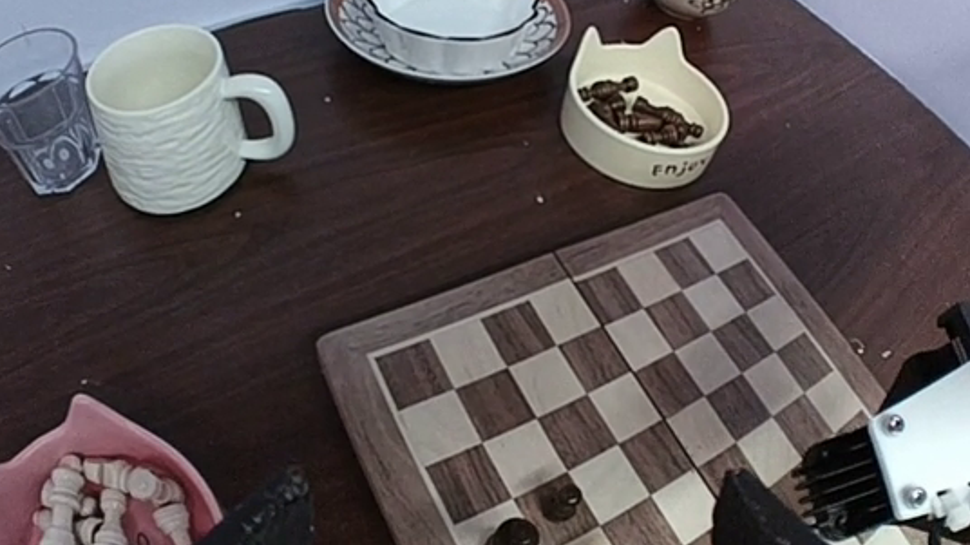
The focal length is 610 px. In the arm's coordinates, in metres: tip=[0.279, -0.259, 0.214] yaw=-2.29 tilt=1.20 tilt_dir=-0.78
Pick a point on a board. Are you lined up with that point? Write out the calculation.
Board: at (656, 357)
Where the gripper would land if lowered straight down: below the picture
Error right in the picture ≈ 0.103 m
Error up in the picture ≈ 0.129 m
Picture right, in the arm's axes = (cos(yaw), sin(yaw)) = (cos(-2.29), sin(-2.29)) = (-0.659, -0.752)
Picture up, in the arm's axes = (-sin(yaw), cos(yaw)) = (0.752, -0.659)
Move = error right × picture right + error up × picture up = 0.103 × (-0.659, -0.752) + 0.129 × (0.752, -0.659) = (0.029, -0.162) m
New position = tip + move = (0.279, -0.259) + (0.029, -0.162) = (0.308, -0.421) m
Length of the move = √(0.029² + (-0.162)²) = 0.165 m
Lined up (within 0.02 m)? 0.165 ≥ 0.02, so no
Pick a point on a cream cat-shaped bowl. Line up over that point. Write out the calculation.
Cream cat-shaped bowl: at (670, 82)
Where the gripper would land if lowered straight down: below the picture
Error right in the picture ≈ 0.157 m
Error up in the picture ≈ 0.382 m
Picture right, in the arm's axes = (cos(yaw), sin(yaw)) = (cos(-2.29), sin(-2.29)) = (-0.659, -0.752)
Picture up, in the arm's axes = (-sin(yaw), cos(yaw)) = (0.752, -0.659)
Move = error right × picture right + error up × picture up = 0.157 × (-0.659, -0.752) + 0.382 × (0.752, -0.659) = (0.184, -0.370) m
New position = tip + move = (0.279, -0.259) + (0.184, -0.370) = (0.463, -0.629) m
Length of the move = √(0.184² + (-0.370)²) = 0.413 m
Lined up before moving (within 0.02 m)? 0.413 ≥ 0.02, so no
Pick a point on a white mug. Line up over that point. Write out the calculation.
White mug: at (199, 158)
Where the gripper would land if lowered straight down: below the picture
Error right in the picture ≈ -0.170 m
Error up in the picture ≈ 0.222 m
Picture right, in the arm's axes = (cos(yaw), sin(yaw)) = (cos(-2.29), sin(-2.29)) = (-0.659, -0.752)
Picture up, in the arm's axes = (-sin(yaw), cos(yaw)) = (0.752, -0.659)
Move = error right × picture right + error up × picture up = -0.170 × (-0.659, -0.752) + 0.222 × (0.752, -0.659) = (0.279, -0.018) m
New position = tip + move = (0.279, -0.259) + (0.279, -0.018) = (0.558, -0.277) m
Length of the move = √(0.279² + (-0.018)²) = 0.280 m
Lined up before moving (within 0.02 m)? 0.280 ≥ 0.02, so no
